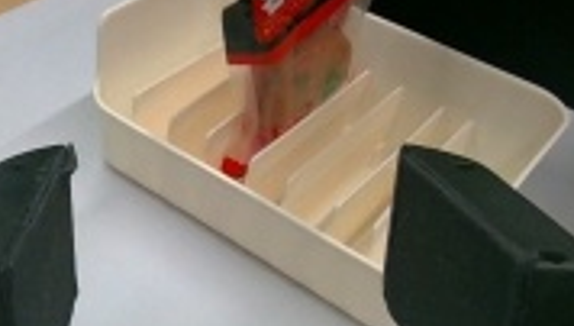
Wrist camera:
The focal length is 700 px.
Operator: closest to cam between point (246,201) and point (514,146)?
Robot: Point (246,201).
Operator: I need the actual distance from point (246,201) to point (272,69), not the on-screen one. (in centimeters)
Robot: 6.8 cm.
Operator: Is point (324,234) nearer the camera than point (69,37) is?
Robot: Yes.
